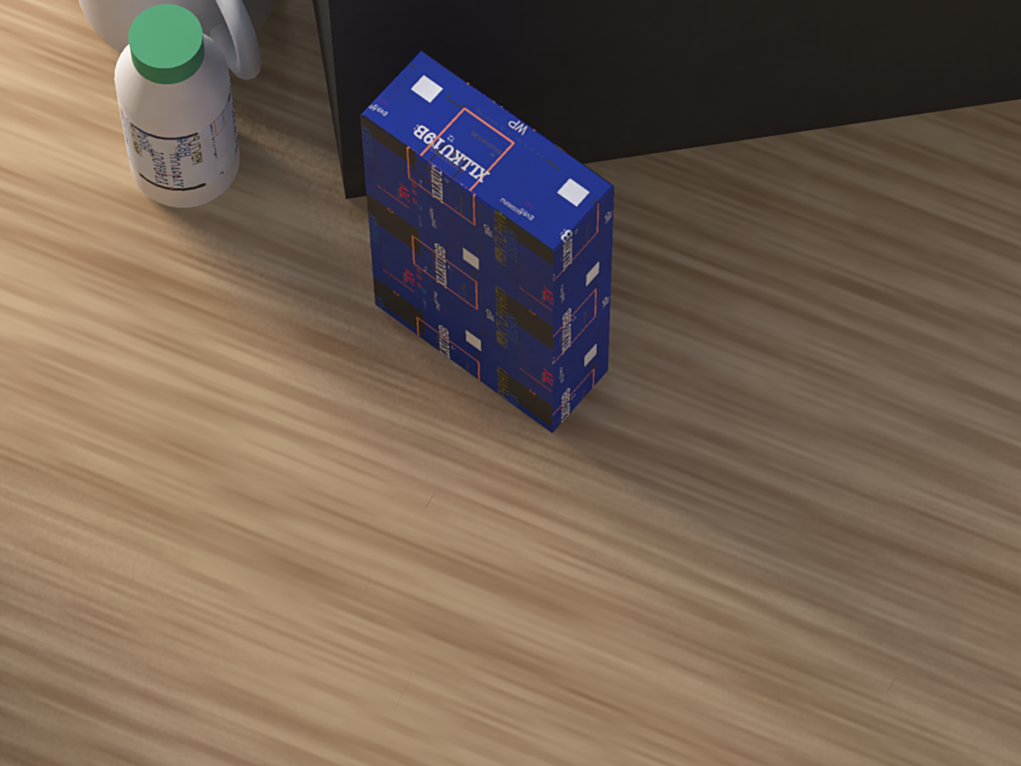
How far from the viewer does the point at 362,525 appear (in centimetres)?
169.9

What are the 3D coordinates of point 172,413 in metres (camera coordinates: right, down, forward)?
(-0.140, 0.012, 1.721)

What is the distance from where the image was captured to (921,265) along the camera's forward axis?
5.739 feet

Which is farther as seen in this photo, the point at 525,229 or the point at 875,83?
the point at 875,83

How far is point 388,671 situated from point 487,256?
0.178 m

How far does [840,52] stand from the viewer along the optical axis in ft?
5.647

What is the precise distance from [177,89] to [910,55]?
30.5 centimetres

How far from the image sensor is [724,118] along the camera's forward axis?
5.761 feet

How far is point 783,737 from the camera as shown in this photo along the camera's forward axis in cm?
165.8

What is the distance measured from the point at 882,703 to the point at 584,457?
0.526 feet

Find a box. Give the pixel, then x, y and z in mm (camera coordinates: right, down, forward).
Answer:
(488, 240), at (-8, -55, 1605)

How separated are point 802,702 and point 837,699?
1.4 cm

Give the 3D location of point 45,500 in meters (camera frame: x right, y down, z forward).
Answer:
(-0.190, 0.048, 1.705)

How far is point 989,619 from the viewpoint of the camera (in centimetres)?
167.9

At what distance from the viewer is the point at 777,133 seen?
5.824ft

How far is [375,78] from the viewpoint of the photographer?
1.678m

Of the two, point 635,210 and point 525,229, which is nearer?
point 525,229
